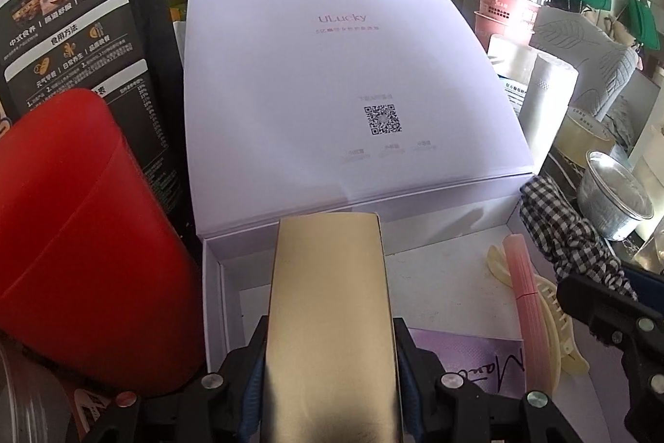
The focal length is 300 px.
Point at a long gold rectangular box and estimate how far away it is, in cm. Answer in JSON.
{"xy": [332, 401], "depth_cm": 8.5}
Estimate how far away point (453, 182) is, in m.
0.160
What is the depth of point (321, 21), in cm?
16.1
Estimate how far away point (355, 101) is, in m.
0.156
